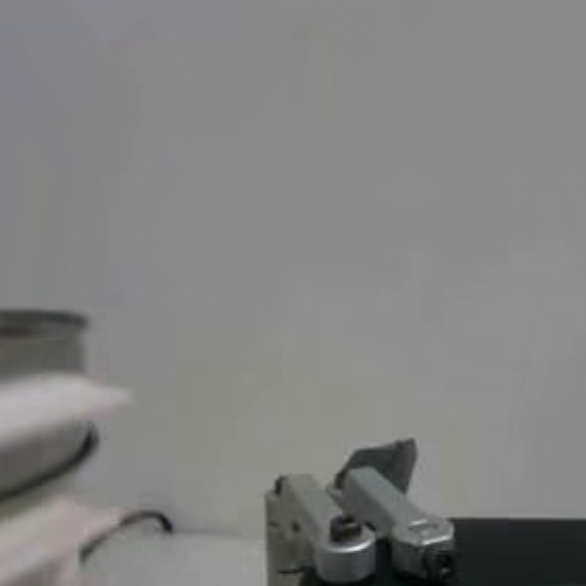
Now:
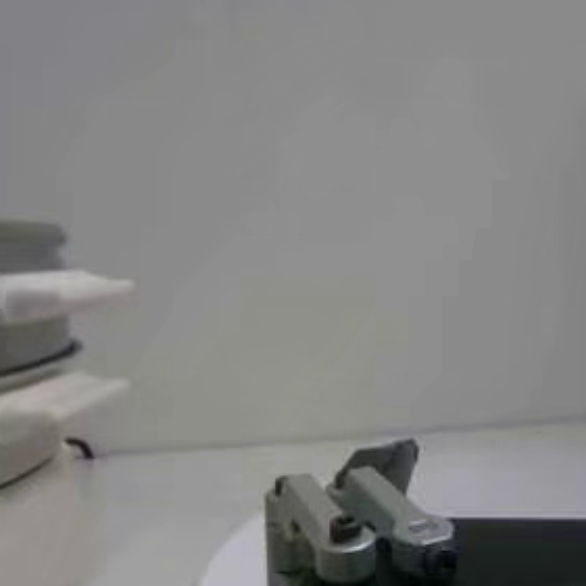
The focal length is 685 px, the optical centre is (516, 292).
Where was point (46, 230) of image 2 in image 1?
[37, 324]
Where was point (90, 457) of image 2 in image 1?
[170, 532]
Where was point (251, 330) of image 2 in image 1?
[339, 410]
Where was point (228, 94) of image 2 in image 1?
[330, 146]
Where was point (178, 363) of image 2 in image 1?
[262, 440]
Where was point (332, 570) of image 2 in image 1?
on the gripper
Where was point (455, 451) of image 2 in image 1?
out of view
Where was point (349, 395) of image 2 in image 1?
[442, 494]
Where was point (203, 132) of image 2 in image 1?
[302, 187]
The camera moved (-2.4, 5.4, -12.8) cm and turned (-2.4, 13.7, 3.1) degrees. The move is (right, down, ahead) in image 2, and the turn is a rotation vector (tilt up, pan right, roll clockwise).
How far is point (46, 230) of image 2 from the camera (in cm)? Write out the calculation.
Same point in image 1: (37, 324)
Lens distortion: too large to triangulate
Estimated depth ≈ 38.6 cm
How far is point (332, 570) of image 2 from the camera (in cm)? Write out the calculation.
Same point in image 1: it moves with the camera, so can't triangulate
Estimated depth ≈ 13.9 cm
